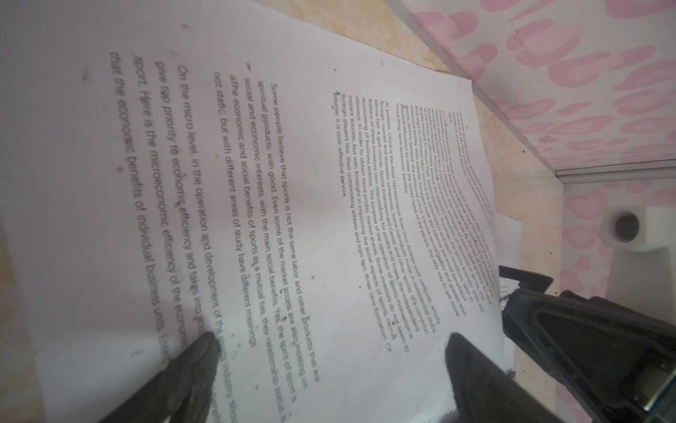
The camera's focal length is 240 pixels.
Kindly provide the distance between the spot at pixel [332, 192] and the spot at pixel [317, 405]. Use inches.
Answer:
4.3 inches
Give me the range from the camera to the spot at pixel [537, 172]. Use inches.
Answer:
16.8 inches
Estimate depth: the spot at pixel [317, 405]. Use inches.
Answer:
5.0 inches
